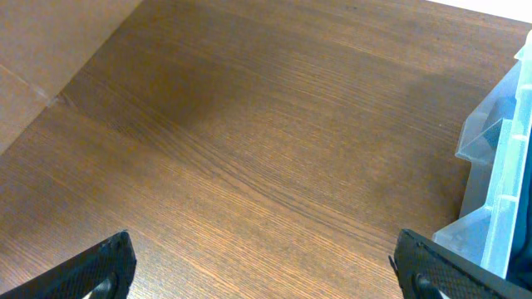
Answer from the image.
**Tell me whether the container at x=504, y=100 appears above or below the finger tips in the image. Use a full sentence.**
In the image, the container at x=504, y=100 is above the finger tips.

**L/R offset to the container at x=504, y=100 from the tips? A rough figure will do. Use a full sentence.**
Measured left/right from the fingertips, the container sits 241 millimetres right.

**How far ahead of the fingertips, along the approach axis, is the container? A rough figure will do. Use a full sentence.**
Moving straight along its axis, the tool tip reaches the level of the container after 195 millimetres.

